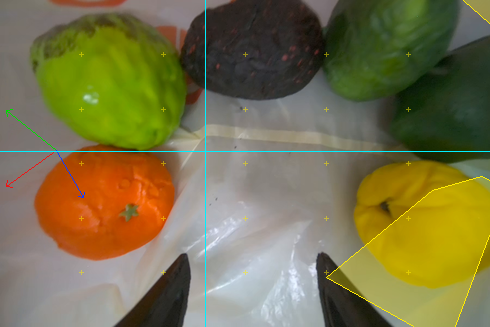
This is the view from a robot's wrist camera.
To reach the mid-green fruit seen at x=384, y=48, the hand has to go right.
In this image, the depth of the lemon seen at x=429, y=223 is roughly 89 millimetres.
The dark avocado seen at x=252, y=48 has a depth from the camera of 96 millimetres.
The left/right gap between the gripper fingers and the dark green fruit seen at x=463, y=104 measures 104 millimetres right.
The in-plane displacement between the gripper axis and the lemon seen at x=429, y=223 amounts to 86 millimetres right and 20 millimetres up.
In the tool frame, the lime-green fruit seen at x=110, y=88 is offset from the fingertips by 71 millimetres left, 76 millimetres up and 35 millimetres forward.
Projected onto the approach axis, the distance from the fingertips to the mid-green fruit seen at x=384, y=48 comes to 32 millimetres.
